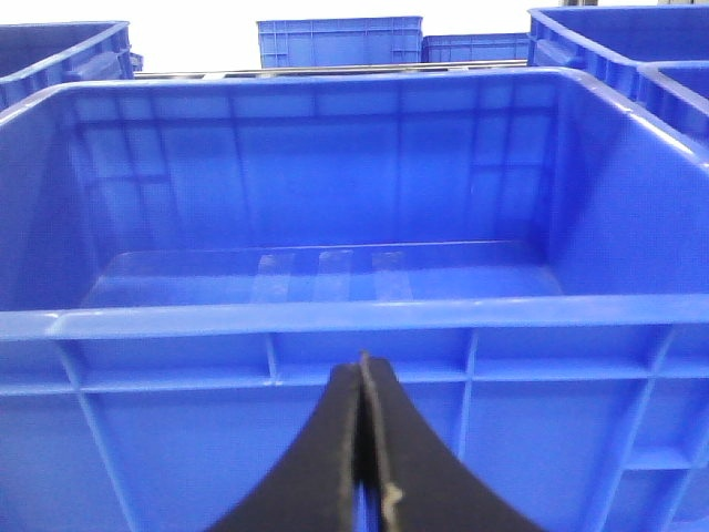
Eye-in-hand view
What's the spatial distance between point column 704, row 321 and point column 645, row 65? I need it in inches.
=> ~13.6 in
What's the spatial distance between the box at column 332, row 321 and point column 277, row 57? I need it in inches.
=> ~54.4 in
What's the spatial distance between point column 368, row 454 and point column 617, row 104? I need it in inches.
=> ~13.5 in
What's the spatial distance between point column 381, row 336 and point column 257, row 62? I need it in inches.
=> ~60.2 in
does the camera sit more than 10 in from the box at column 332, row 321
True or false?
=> false
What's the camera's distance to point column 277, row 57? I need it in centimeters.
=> 143.5 cm, roughly.
